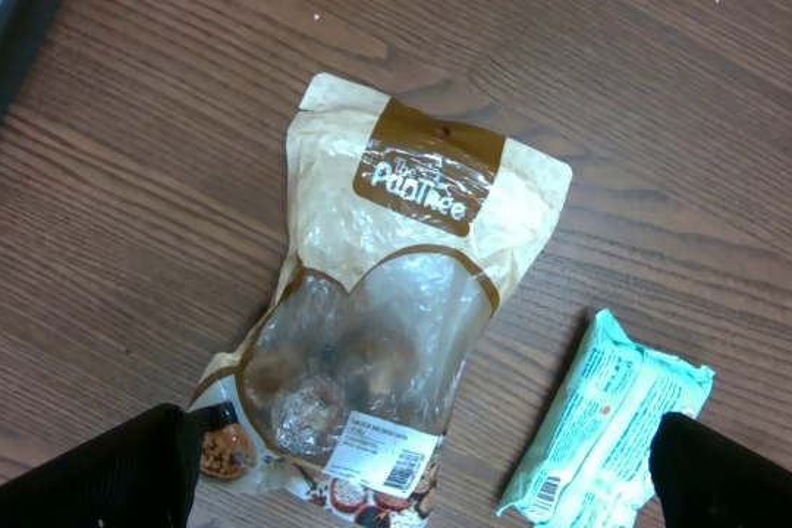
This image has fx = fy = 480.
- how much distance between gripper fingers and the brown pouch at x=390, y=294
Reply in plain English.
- 15.2 cm.
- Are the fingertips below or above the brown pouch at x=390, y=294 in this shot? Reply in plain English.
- The fingertips appear below the brown pouch at x=390, y=294 in the shot.
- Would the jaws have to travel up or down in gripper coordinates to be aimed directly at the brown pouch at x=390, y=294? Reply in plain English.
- Move down.
